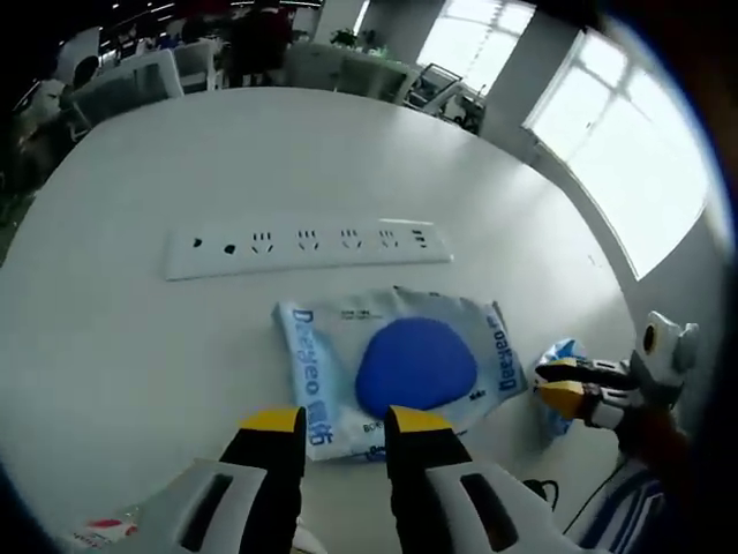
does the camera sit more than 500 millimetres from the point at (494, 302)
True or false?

False

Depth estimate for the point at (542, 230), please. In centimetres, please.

~37.1 centimetres

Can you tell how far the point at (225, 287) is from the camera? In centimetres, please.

~17.9 centimetres

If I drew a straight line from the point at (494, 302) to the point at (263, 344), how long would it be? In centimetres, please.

~21.4 centimetres

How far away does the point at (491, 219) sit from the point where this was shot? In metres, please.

~0.318 metres

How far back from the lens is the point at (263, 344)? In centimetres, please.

~16.8 centimetres

